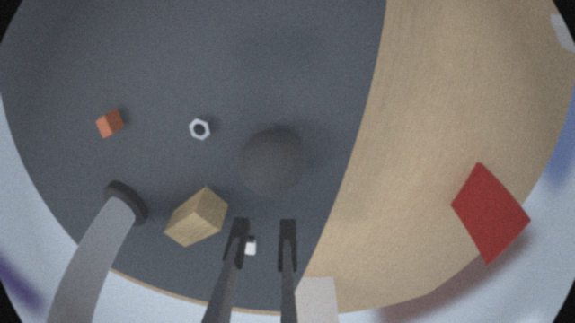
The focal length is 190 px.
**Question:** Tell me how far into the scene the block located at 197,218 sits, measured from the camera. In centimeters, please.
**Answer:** around 18.4 centimeters

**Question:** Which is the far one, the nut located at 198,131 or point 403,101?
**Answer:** point 403,101

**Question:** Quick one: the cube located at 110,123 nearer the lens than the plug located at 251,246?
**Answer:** yes

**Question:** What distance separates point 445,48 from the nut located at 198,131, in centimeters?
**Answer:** around 110.5 centimeters

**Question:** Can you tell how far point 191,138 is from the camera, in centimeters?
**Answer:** around 17.9 centimeters

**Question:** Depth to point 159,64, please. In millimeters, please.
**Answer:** around 135 millimeters

